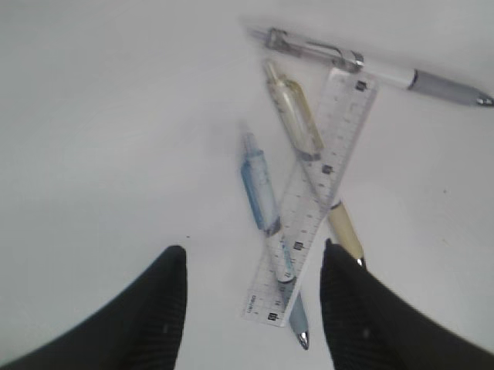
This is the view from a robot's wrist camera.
(1) Which way, right or left in the camera view, would the white pen at pixel (371, 66) need to slide to close the horizontal gap with the blue pen at pixel (260, 190)?
A) left
B) right
Solution: A) left
(2) After mirroring the image horizontally, which of the two has the larger x coordinate, the blue pen at pixel (260, 190) or the white pen at pixel (371, 66)?
A) the white pen
B) the blue pen
Solution: B) the blue pen
